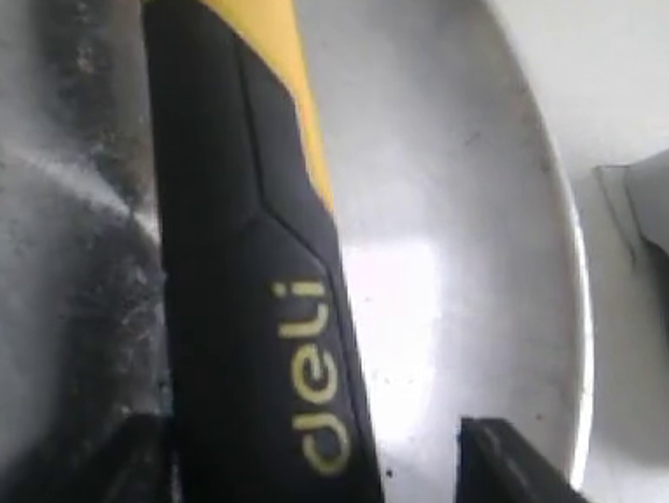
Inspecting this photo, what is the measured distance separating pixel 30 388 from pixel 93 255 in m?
0.024

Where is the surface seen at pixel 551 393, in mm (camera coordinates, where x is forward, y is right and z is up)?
(182, 46, -30)

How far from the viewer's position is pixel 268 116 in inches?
4.93

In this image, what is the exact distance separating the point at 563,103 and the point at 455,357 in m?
0.094

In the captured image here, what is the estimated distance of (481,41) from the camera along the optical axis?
7.85 inches

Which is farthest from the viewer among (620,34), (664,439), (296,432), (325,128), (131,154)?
(620,34)

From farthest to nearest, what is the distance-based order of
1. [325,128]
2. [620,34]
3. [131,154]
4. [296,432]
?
1. [620,34]
2. [325,128]
3. [131,154]
4. [296,432]

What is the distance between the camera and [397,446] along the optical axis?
16.7 centimetres

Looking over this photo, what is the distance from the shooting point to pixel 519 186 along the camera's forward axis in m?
0.196

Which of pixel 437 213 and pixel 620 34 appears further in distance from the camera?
pixel 620 34

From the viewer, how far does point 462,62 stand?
0.647ft

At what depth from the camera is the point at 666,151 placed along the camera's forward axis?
9.40 inches

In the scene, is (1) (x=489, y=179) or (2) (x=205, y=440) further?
(1) (x=489, y=179)

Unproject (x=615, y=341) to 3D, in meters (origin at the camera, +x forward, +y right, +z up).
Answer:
(0.225, 0.073, -0.023)

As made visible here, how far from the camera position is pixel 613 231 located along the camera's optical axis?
23.7 cm

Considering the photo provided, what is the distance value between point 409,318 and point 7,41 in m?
0.092

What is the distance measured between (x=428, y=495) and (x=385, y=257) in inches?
1.89

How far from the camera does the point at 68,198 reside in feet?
0.467

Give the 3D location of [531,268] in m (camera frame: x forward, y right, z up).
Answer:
(0.192, 0.044, -0.004)

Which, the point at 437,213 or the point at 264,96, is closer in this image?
the point at 264,96

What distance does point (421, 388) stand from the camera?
174 mm

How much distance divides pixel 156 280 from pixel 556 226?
0.095 metres
